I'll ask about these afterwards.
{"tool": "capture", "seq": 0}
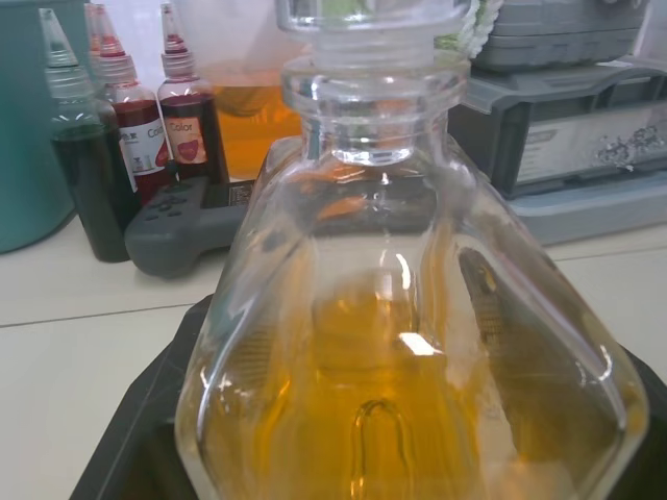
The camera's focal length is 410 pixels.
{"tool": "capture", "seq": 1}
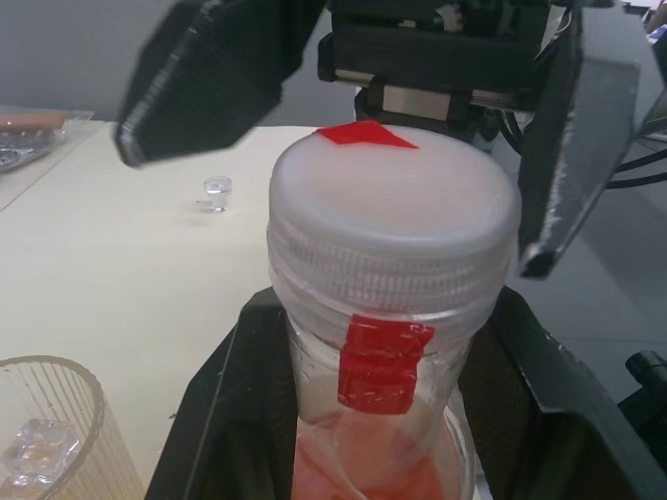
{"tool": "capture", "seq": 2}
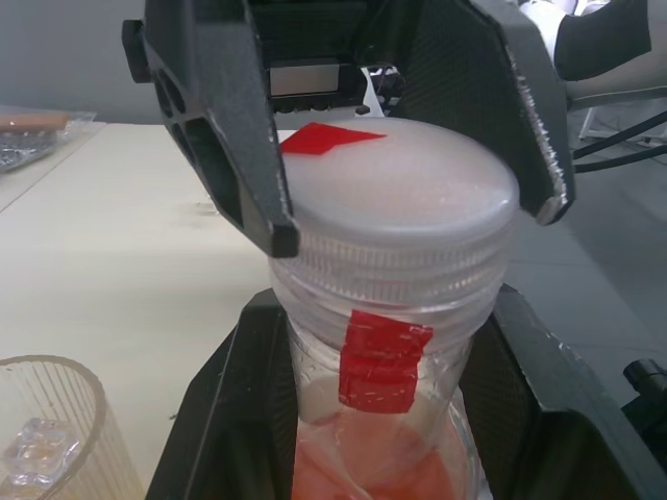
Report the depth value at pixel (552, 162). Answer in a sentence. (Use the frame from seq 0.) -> Pixel (552, 162) has a depth from the camera of 25.7 centimetres.
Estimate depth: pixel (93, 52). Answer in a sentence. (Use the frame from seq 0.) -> Pixel (93, 52) sits 26.8 centimetres from the camera.
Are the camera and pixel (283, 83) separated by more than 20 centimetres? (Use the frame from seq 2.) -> no
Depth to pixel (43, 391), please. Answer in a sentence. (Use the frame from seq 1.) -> Pixel (43, 391) appears at a camera distance of 15.9 centimetres.
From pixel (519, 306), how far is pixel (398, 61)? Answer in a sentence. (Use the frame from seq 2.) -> Measured in 3D, the distance from pixel (519, 306) to pixel (398, 61) is 6.8 centimetres.
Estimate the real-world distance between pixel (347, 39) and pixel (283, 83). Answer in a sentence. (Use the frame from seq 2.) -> The 3D distance between pixel (347, 39) and pixel (283, 83) comes to 2.1 centimetres.
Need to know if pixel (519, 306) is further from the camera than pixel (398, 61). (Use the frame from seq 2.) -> no
